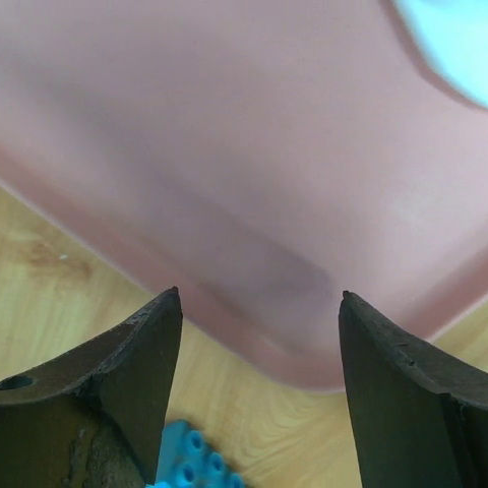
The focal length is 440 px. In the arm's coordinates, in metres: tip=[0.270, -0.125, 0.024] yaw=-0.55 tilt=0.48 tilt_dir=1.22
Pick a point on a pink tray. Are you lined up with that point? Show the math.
Pink tray: pixel (236, 137)
Where the gripper would land: (264, 279)
Gap right in the image ≈ -0.009 m
Gap up in the image ≈ 0.052 m
Image right, in the arm's axes = (cos(yaw), sin(yaw)) = (cos(-0.55), sin(-0.55)) = (0.853, -0.523)
Image up, in the arm's axes = (-sin(yaw), cos(yaw)) = (0.523, 0.853)
Move = gap right × image right + gap up × image up = -0.009 × (0.853, -0.523) + 0.052 × (0.523, 0.853) = (0.020, 0.049) m
New position = tip + move = (0.270, -0.125) + (0.020, 0.049) = (0.290, -0.076) m
Length of the move = √(0.020² + 0.049²) = 0.053 m
Lined up (within 0.02 m)? 0.053 ≥ 0.02, so no
